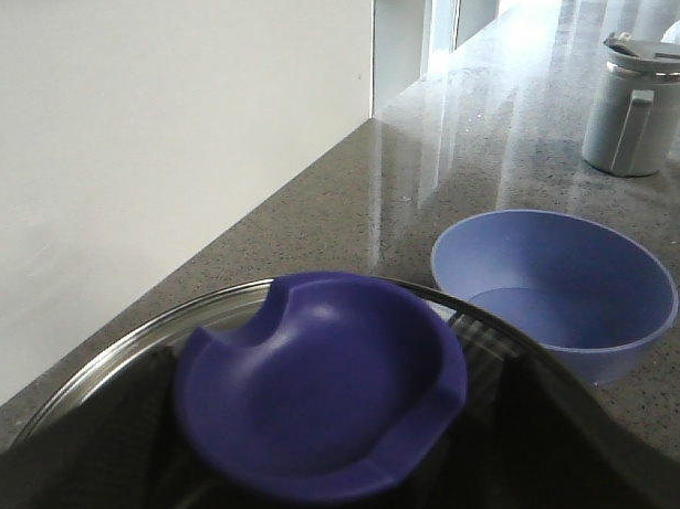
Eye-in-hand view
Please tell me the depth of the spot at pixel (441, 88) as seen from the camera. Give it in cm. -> 84 centimeters.
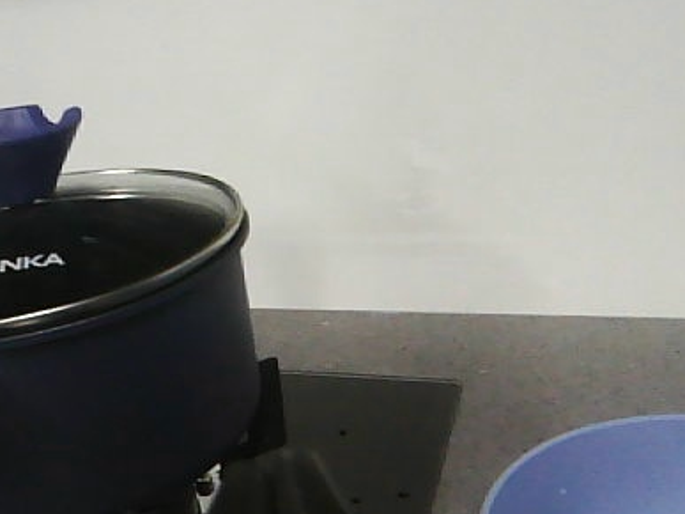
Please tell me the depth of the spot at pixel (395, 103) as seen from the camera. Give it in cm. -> 56 centimeters.
